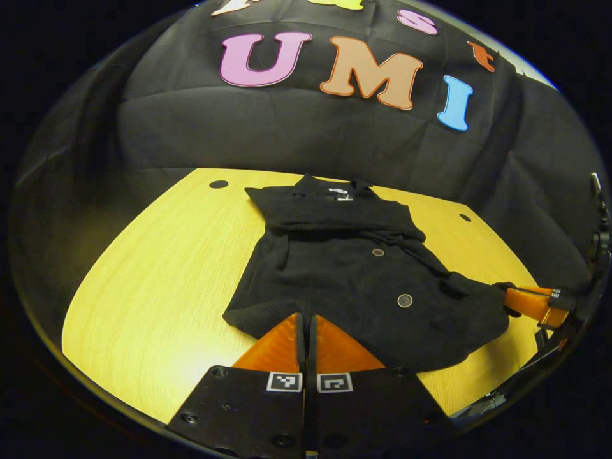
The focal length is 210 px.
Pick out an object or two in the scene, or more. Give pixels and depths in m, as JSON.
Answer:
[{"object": "buttons", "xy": [405, 300], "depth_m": 0.235}]

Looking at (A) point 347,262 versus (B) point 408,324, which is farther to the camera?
(A) point 347,262

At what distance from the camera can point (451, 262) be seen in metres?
0.318

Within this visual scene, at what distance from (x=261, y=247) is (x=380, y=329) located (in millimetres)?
206

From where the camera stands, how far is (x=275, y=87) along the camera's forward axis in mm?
486

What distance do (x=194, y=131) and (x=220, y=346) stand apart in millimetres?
704

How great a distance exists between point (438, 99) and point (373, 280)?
0.714m

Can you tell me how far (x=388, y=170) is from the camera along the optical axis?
2.111ft

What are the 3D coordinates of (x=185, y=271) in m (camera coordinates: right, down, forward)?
(-0.166, 0.065, 0.236)

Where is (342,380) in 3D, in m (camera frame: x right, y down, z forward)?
(0.014, 0.069, 0.058)

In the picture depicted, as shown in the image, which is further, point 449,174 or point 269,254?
point 449,174

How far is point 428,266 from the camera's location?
28.6 cm

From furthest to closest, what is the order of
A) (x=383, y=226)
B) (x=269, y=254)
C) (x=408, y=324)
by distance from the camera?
1. (x=383, y=226)
2. (x=269, y=254)
3. (x=408, y=324)

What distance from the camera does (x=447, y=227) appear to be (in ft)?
1.447

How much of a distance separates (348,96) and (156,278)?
0.716 metres

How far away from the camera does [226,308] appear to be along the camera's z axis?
0.204 metres

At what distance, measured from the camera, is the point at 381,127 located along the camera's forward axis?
21.83 inches

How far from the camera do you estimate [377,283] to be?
0.858 feet
